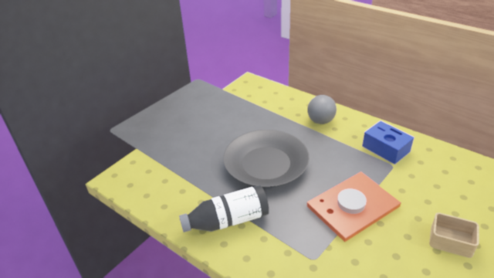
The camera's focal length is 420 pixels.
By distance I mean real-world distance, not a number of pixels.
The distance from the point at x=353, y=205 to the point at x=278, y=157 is 20.1 centimeters.
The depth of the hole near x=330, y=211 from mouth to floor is 0.9 centimeters.
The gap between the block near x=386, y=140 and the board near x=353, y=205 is 7.7 centimeters.
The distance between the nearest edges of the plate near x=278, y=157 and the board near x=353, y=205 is 5.2 centimeters.
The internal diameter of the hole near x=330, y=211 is 1.3 centimeters.
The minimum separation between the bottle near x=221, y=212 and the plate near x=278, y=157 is 1.5 centimeters.
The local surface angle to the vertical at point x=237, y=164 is 64 degrees.
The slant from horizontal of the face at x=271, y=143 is 25 degrees.
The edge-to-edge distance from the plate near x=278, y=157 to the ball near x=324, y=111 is 7.4 centimeters.
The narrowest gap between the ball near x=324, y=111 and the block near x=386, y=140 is 8.7 centimeters.
